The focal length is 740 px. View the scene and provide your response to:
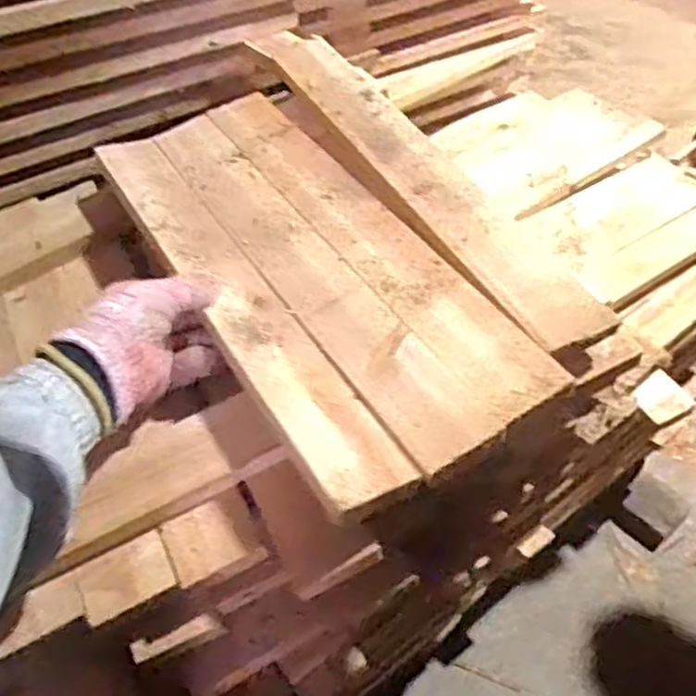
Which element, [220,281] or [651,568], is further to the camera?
[651,568]

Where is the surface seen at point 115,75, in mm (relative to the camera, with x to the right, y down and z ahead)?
(-255, -298, 807)

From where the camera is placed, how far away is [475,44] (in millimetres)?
1129

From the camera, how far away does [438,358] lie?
52.6 centimetres

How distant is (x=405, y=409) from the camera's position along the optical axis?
0.504 metres

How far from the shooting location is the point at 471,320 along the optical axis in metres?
0.542

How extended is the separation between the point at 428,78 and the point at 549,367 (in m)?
0.742

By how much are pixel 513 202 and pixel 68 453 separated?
770mm

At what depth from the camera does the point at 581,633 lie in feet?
4.410

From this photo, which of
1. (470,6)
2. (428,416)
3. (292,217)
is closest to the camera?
(428,416)

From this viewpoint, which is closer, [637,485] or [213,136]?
[213,136]

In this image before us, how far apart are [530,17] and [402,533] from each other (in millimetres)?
900

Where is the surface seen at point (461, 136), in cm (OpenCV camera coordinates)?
(17.4, -32.4, 112.9)

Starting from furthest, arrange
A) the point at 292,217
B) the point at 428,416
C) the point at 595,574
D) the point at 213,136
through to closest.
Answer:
the point at 595,574
the point at 213,136
the point at 292,217
the point at 428,416

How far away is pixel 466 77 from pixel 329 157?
0.571m

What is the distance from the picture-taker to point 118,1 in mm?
755

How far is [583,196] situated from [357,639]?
0.724 meters

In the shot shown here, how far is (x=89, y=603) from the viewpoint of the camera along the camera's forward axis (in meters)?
0.502

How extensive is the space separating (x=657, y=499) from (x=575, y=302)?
3.611 feet

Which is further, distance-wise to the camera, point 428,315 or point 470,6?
point 470,6

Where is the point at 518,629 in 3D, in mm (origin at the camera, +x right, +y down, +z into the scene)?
(311, 512, 1340)

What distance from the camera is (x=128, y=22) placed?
30.50 inches

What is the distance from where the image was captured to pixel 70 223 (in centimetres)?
72.0
